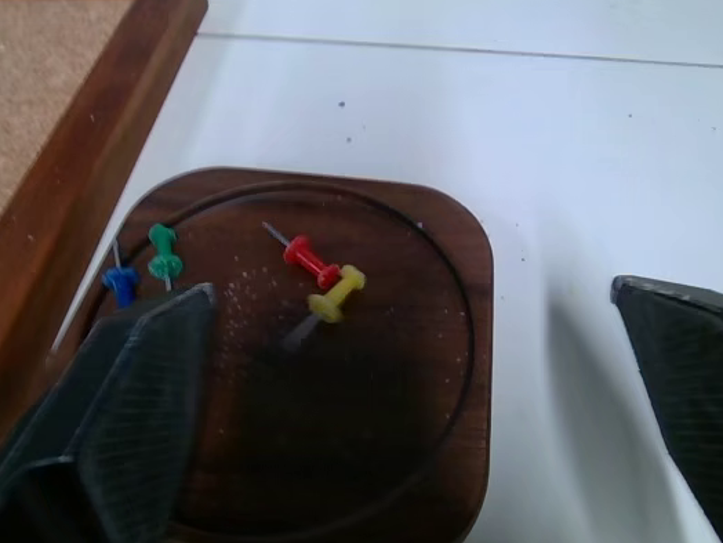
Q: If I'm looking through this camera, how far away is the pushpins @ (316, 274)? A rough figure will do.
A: ~132 mm
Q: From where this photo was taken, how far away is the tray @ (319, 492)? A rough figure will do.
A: ~103 mm
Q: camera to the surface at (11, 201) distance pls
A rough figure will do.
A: ~142 mm
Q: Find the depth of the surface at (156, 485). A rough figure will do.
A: ~74 mm
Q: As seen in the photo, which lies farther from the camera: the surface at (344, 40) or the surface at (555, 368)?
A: The surface at (344, 40)
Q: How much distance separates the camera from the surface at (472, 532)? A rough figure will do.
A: ~104 mm
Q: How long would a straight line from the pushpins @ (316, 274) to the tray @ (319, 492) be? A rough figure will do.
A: ~51 mm
